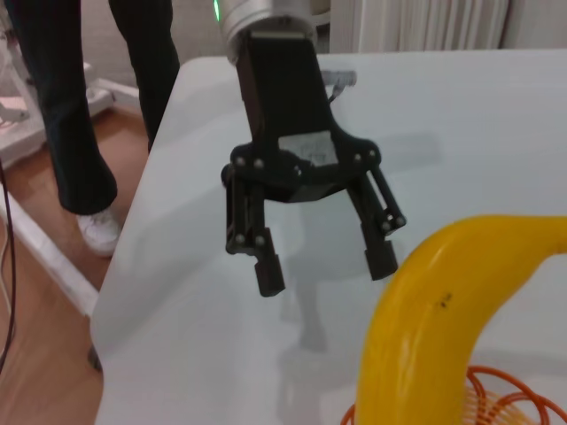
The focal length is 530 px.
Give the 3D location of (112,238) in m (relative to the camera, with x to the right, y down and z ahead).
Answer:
(-0.466, 0.066, 1.419)

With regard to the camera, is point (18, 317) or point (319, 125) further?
point (18, 317)

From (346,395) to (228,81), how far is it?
40.2 cm

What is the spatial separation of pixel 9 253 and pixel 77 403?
55.5 cm

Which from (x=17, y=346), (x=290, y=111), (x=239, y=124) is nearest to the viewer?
(x=290, y=111)

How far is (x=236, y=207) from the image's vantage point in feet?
0.879

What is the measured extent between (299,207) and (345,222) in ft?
0.137

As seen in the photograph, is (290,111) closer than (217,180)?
Yes

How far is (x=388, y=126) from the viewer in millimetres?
529

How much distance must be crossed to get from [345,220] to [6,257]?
1323mm

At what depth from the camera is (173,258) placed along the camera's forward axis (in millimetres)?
408

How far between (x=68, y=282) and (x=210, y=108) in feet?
2.998

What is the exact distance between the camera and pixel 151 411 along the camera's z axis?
31.6 cm

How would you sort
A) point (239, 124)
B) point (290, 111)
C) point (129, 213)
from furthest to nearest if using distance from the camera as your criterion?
point (239, 124) > point (129, 213) > point (290, 111)

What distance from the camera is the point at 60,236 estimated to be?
153.4cm

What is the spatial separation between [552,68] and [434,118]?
0.174m

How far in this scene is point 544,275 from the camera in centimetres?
38.0

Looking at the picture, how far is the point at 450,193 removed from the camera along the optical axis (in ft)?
1.476

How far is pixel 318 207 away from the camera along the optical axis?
1.455 ft

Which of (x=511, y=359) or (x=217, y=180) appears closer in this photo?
(x=511, y=359)

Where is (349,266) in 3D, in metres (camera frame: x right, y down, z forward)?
(0.044, 0.039, 0.394)

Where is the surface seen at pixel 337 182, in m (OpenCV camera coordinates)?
(0.027, -0.017, 0.300)

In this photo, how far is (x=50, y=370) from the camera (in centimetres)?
119.5
